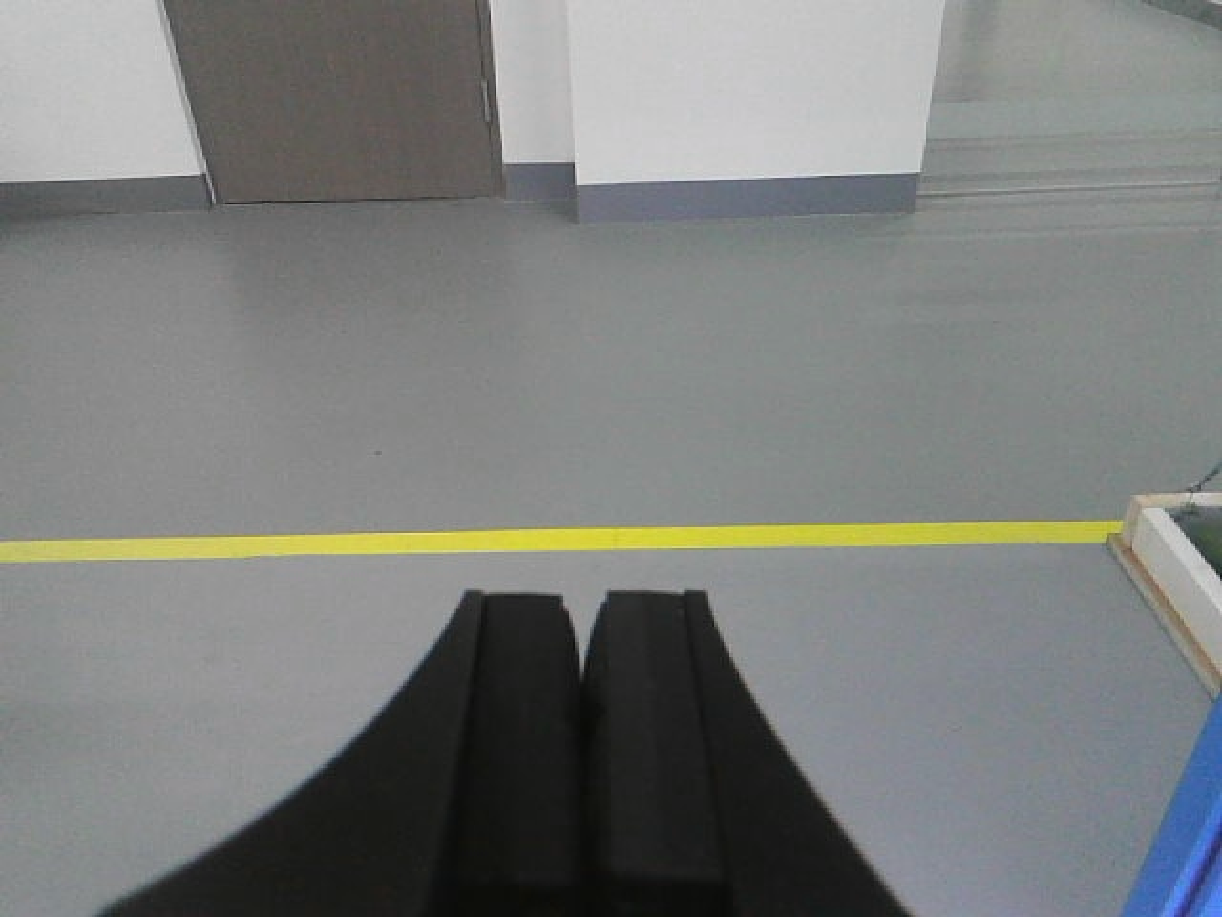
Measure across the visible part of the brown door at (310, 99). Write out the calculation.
Real span ≈ 90.2 cm
Opposite edges: (189, 102), (495, 96)
Span in the image = sqrt((495 - 189)^2 + (102 - 96)^2) = 306 px
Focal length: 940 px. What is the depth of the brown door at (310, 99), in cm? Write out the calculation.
Depth = focal length * real span / span in the image = 940 * 90.2 / 306 = 277.1 cm
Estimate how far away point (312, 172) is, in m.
2.911
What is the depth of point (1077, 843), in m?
1.029
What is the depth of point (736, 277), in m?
2.320
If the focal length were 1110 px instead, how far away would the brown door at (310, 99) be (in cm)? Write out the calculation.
Depth = focal length * real span / span in the image = 1110 * 90.2 / 306 = 327.2 cm
